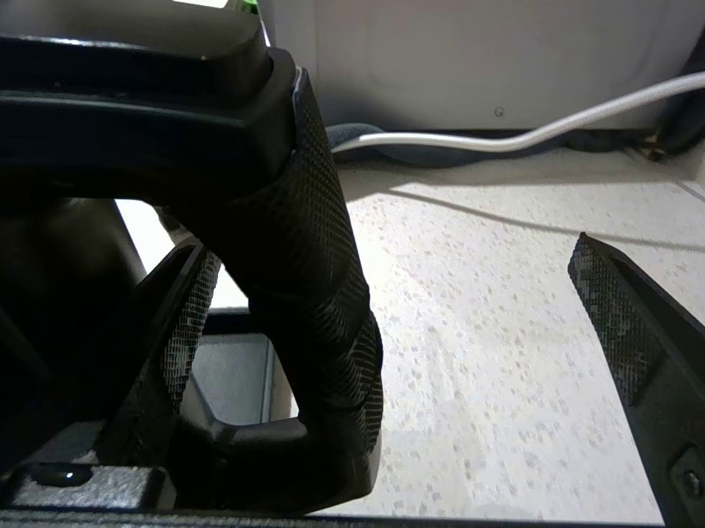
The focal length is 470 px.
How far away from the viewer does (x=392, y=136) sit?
1.201 feet

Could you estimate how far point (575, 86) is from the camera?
40.3 cm

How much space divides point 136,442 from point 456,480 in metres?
0.170

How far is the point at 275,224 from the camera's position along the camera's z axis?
71mm

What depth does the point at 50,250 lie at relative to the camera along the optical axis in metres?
0.087

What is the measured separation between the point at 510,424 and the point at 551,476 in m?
0.029

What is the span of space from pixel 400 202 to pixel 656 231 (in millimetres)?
197

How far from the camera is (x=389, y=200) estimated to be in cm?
37.4

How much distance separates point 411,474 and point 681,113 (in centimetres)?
40.1

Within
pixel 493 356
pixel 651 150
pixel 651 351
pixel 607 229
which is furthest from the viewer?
pixel 651 150

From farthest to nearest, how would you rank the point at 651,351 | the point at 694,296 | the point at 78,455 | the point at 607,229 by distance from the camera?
the point at 607,229
the point at 694,296
the point at 651,351
the point at 78,455

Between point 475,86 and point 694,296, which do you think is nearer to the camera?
point 694,296

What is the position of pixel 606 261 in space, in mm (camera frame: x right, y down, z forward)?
(57, -1, 105)

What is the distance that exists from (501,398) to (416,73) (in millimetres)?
265

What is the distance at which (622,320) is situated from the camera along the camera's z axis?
98mm

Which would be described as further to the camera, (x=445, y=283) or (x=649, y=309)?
(x=445, y=283)

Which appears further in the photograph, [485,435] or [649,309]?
[485,435]

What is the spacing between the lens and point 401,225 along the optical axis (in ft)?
1.149

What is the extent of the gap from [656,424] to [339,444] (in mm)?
67

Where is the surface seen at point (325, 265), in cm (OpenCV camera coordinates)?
(-0.5, 0.0, 8.2)

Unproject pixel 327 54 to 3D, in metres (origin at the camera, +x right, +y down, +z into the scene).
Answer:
(-0.019, -0.161, 0.365)

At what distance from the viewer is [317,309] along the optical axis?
8.6 cm

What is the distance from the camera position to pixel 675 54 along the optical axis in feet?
1.274
